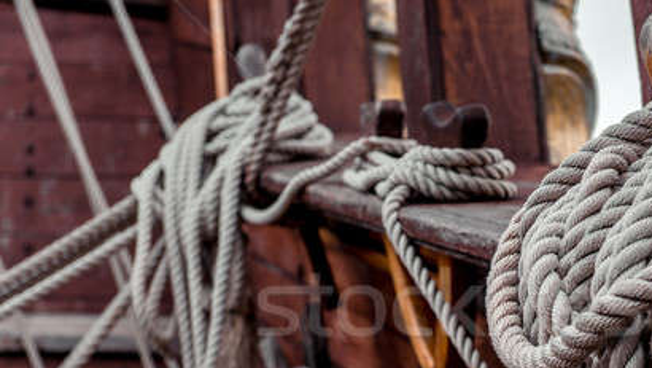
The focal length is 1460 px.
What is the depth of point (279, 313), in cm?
444.6
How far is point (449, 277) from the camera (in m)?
2.93
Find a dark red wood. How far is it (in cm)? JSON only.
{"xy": [455, 125], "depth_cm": 301.7}
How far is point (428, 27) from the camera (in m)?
3.47
